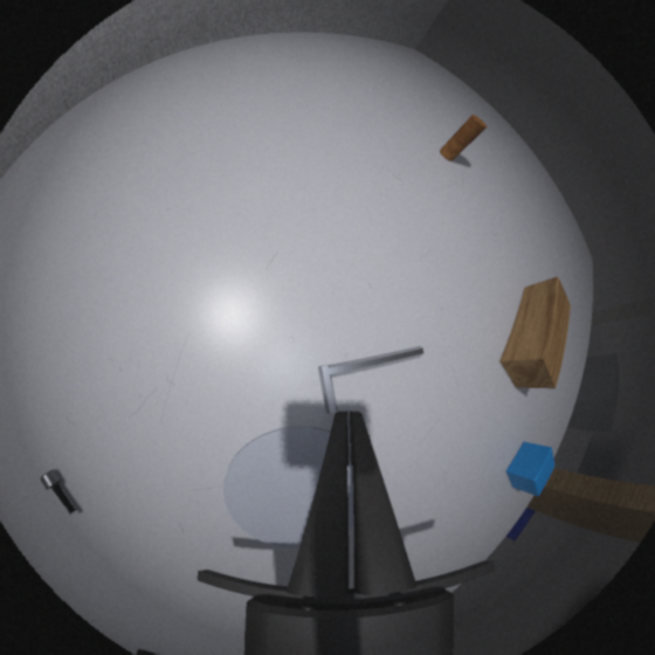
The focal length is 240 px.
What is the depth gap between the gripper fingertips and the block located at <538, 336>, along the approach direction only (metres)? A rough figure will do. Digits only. 0.04
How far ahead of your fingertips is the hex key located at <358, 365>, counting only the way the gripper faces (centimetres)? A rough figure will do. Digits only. 2
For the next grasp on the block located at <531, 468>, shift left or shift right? right
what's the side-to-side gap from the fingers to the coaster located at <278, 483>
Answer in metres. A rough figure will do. 0.04 left
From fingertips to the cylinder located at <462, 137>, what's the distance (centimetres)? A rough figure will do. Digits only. 28
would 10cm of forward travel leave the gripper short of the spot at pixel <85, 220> No.
